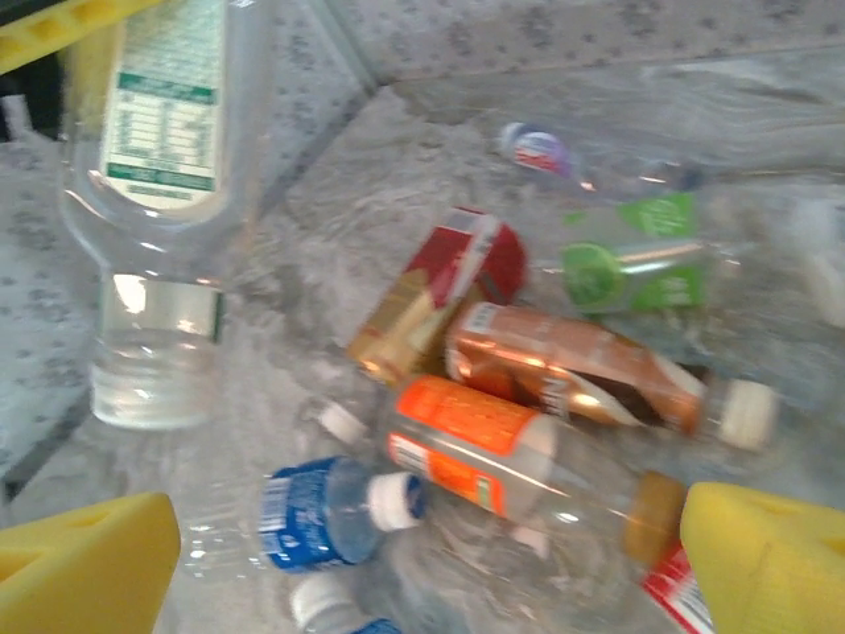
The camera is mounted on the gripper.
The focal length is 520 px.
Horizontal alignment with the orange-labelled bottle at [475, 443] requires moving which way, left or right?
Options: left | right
right
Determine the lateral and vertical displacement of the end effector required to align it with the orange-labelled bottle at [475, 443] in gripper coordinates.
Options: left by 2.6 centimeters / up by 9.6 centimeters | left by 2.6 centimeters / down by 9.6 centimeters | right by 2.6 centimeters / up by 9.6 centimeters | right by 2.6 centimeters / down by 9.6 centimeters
right by 2.6 centimeters / down by 9.6 centimeters
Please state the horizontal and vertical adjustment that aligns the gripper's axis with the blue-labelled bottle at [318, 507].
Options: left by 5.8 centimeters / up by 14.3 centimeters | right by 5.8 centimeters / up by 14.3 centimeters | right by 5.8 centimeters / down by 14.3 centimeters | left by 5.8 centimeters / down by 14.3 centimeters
left by 5.8 centimeters / down by 14.3 centimeters
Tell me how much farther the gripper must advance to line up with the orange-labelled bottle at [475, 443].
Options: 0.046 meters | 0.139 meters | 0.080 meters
0.139 meters
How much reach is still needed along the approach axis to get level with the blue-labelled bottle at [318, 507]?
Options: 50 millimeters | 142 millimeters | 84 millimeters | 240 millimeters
142 millimeters
